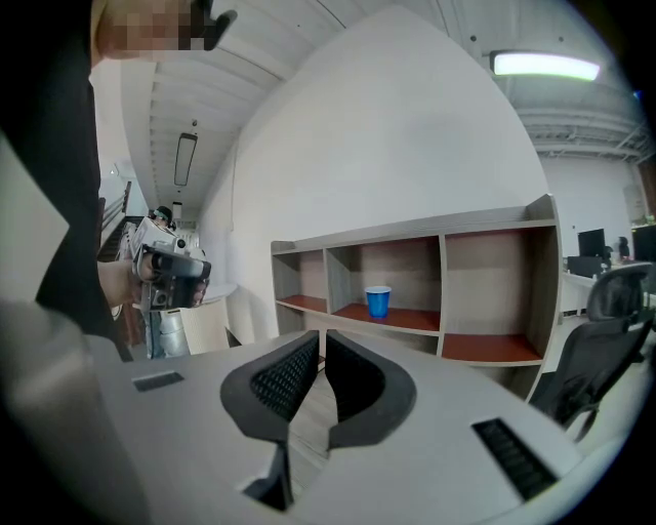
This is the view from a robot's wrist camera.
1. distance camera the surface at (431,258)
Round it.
39 centimeters
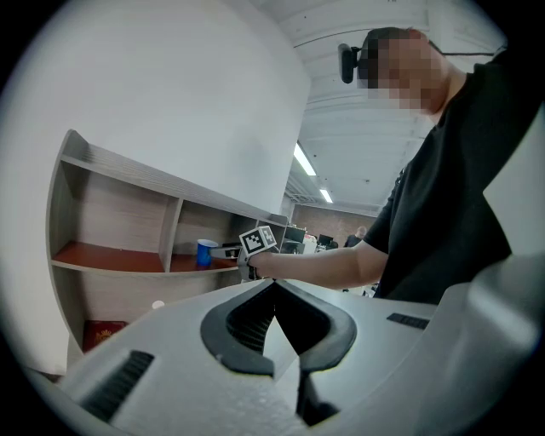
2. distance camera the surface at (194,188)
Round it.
42 centimeters
